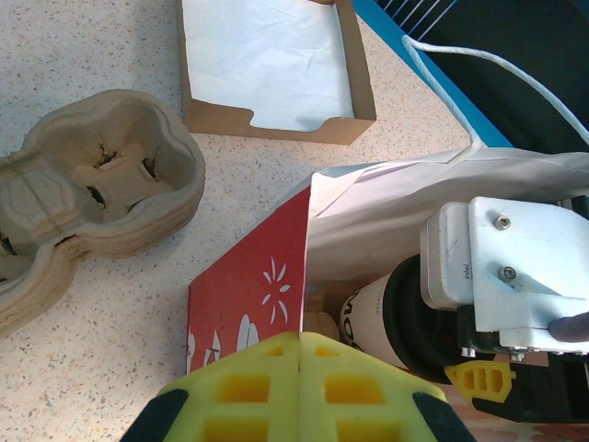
Input: Give the depth of the open cardboard box located at x=221, y=118 relative to the camera.
Output: The camera is separated from the open cardboard box located at x=221, y=118 by 35.1 cm.
Input: i need the depth for the spot at x=463, y=317
Output: In camera coordinates, the spot at x=463, y=317 has a depth of 13.2 cm.
Input: Which of the spot at x=5, y=185 and the spot at x=291, y=63 is at the greater distance from the camera?
Output: Ranking the spot at x=5, y=185 and the spot at x=291, y=63 by depth, the farther comes out as the spot at x=291, y=63.
Input: Of the spot at x=468, y=107 and the spot at x=120, y=28, which one is farther from the camera?
Output: When the spot at x=120, y=28 and the spot at x=468, y=107 are compared by camera distance, the farther is the spot at x=468, y=107.
Input: How far do you reckon the spot at x=5, y=185 is from the open cardboard box located at x=221, y=118?
Output: The estimated distance from the open cardboard box located at x=221, y=118 to the spot at x=5, y=185 is 18.7 cm.
Input: How far does the spot at x=257, y=180 lie from the point of view of this shot?
Output: From where the picture was taken, the spot at x=257, y=180 is about 38.8 cm away.
